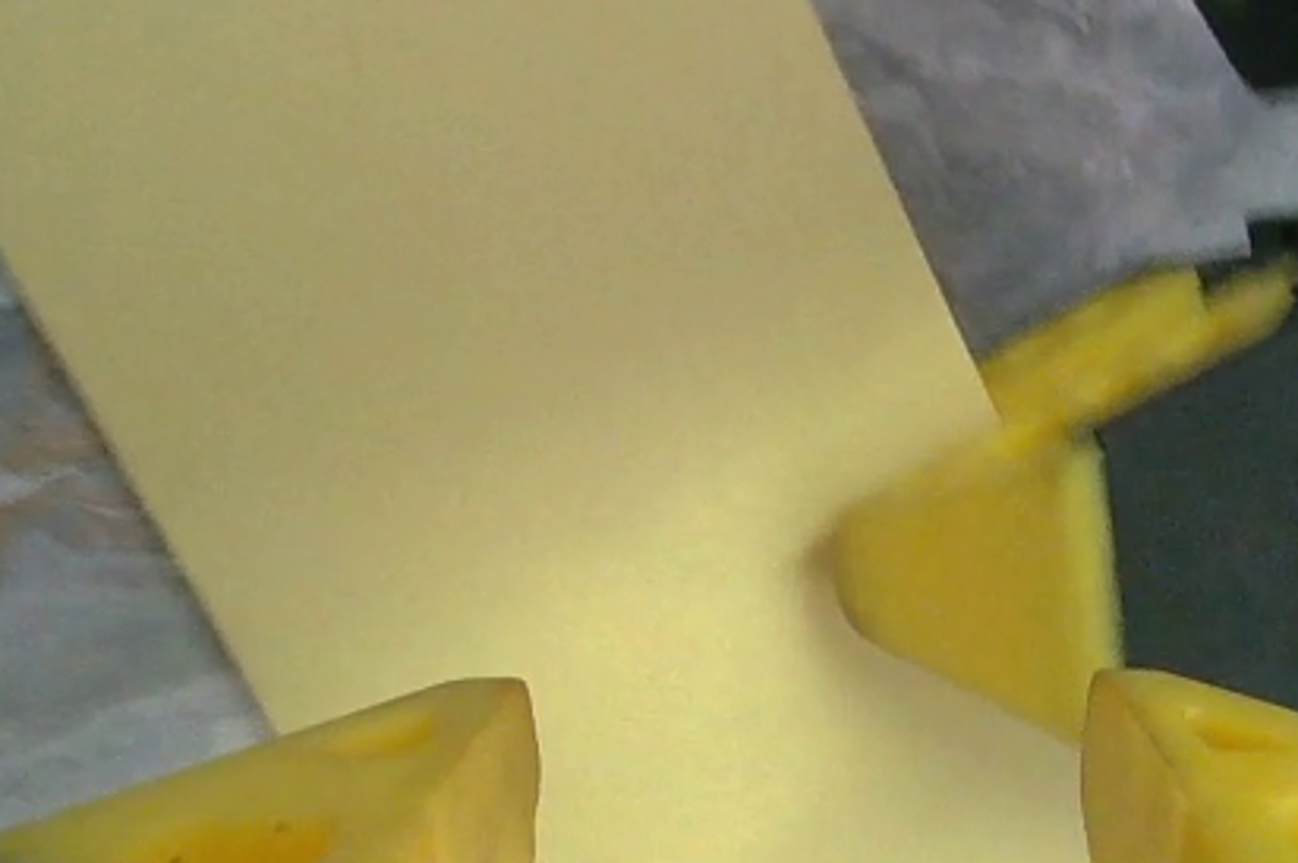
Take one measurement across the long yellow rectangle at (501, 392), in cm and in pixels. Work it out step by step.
Real size ≈ 10.2 cm
Edges: (167, 544), (901, 211)
Size in the image = √((901 − 167)² + (544 − 211)²) = 806 px
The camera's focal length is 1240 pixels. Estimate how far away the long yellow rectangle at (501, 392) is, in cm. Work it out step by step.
Depth = focal length × real size / size in the image = 1240 × 10.2 / 806 = 15.7 cm
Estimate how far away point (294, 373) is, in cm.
14.8
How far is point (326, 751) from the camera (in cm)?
7.7
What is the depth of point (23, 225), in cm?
13.4
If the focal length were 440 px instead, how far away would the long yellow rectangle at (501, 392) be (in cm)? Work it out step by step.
Depth = focal length × real size / size in the image = 440 × 10.2 / 806 = 5.6 cm
